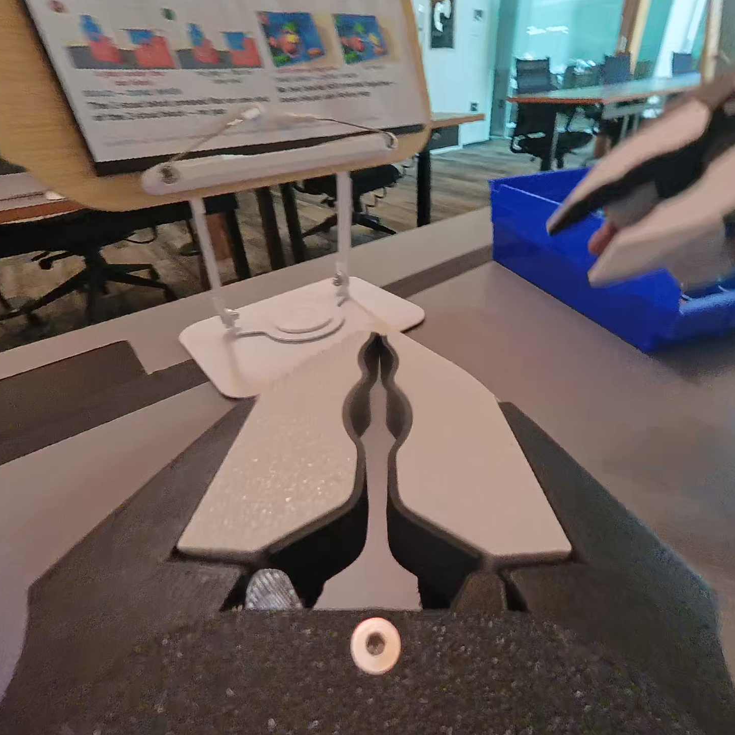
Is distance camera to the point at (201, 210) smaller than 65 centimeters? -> yes
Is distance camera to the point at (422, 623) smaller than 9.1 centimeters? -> yes
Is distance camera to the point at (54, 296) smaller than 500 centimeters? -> yes
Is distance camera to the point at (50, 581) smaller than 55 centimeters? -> yes
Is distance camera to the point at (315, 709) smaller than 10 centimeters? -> yes
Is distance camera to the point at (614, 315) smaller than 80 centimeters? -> yes
